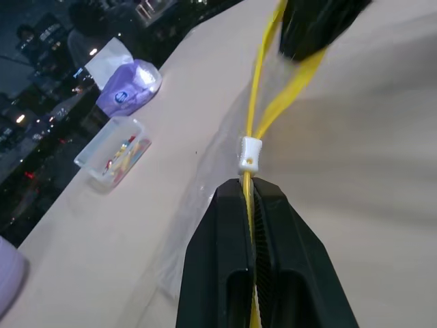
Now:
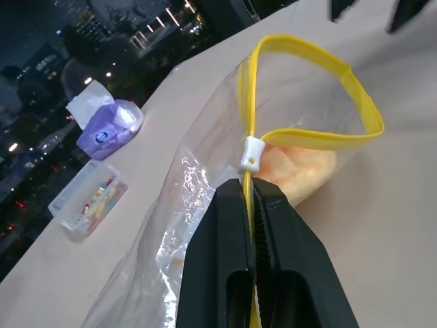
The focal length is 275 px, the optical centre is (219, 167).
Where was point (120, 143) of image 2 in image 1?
[139, 103]
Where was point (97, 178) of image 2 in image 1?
[120, 134]
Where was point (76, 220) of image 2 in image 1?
[101, 173]
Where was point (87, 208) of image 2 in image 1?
[110, 163]
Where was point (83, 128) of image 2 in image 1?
[102, 88]
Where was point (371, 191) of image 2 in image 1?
[423, 114]
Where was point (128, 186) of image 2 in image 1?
[152, 141]
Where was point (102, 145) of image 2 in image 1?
[122, 105]
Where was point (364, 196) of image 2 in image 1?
[416, 119]
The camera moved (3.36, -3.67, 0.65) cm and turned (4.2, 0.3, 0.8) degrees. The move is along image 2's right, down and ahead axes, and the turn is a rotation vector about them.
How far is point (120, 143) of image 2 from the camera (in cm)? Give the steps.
Same point in image 1: (139, 103)
Lens distortion: small
With the camera's turn undone = (139, 103) rotated by (-4.2, -0.3, -0.8) degrees = (138, 125)
Shift in x = 138 - 120 = 18 px
Pixels from centre = 138 - 219 = -81 px
Depth = (focal length * move right - pixels from centre * move ahead) / shift = (275 * 3.36 - (-81) * 0.65) / 18 = (924 - (-52.65)) / 18 = 976.65 / 18 = 54.3 cm
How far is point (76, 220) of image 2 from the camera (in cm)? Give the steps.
Same point in image 1: (101, 173)
Lens distortion: small
With the camera's turn undone = (101, 173) rotated by (-4.2, -0.3, -0.8) degrees = (99, 195)
Shift in y = 195 - 220 = -25 px
Pixels from centre = 195 - 167 = 28 px
Depth = (focal length * move down - pixels from centre * move ahead) / shift = (275 * (-3.67) - 28 * 0.65) / (-25) = (-1009.25 - 18.2) / (-25) = -1027.45 / (-25) = 41.1 cm
